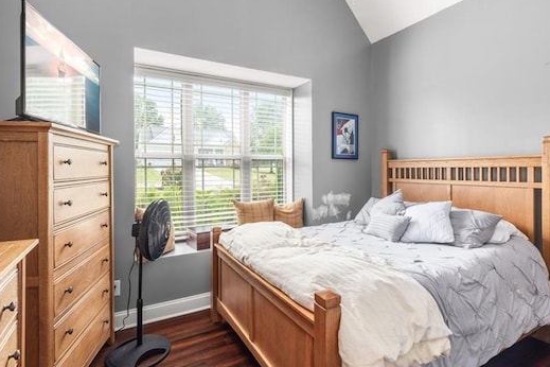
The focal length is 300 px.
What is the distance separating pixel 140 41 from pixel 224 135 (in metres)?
1.19

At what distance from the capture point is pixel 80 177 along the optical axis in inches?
64.8

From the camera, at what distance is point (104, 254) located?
2029 mm

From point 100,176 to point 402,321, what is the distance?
6.19 feet

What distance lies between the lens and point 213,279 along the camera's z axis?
2546 mm

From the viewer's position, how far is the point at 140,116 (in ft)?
9.29

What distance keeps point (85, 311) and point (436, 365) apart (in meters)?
1.90

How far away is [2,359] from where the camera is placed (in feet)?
3.07

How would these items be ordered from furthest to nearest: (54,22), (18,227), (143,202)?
(143,202), (54,22), (18,227)

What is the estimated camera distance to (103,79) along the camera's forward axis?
2317mm

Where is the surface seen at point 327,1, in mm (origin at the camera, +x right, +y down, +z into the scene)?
(613, -2105, 3332)

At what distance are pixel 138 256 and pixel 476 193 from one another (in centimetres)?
287

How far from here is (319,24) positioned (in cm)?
330

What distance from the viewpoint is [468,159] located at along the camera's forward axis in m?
2.70

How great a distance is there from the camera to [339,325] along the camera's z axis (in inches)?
48.6

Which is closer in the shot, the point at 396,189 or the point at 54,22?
the point at 54,22

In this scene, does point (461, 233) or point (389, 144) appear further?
point (389, 144)

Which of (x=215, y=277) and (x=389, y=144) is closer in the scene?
(x=215, y=277)

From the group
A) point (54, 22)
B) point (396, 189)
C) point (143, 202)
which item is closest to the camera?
point (54, 22)

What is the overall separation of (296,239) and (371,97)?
2415 millimetres

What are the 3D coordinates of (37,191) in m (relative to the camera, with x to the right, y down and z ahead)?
(-1.06, 0.03, 1.34)

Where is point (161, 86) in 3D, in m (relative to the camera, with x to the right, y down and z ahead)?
(-1.12, -0.96, 2.90)

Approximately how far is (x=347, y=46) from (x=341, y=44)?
0.27 ft
